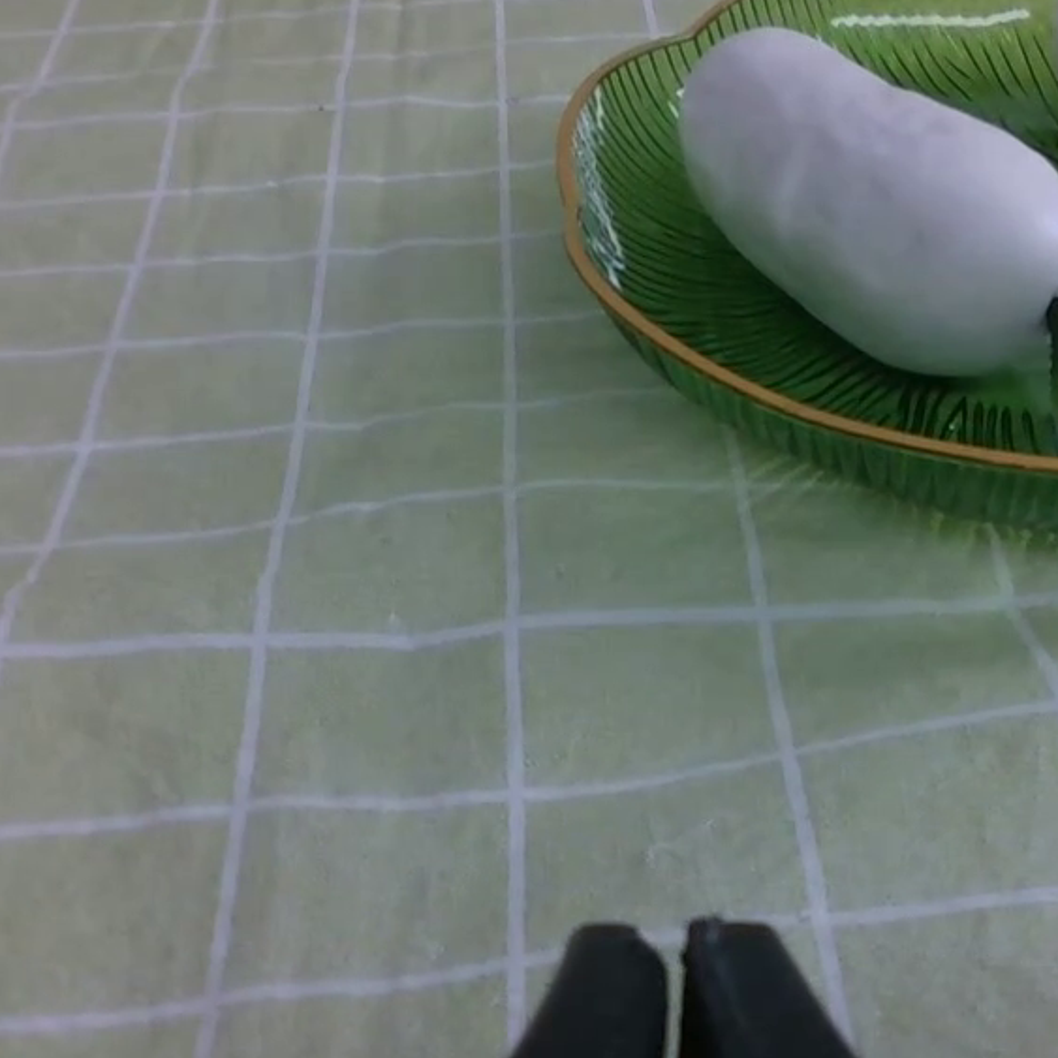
[request] Where, left or right, would the white radish seen at (882,200) be in a top-bottom flipped copy of the picture?
A: right
B: left
[reply] A
[request] Is the white radish seen at (882,200) closer to the image's left edge than to its right edge?
A: yes
B: no
[reply] B
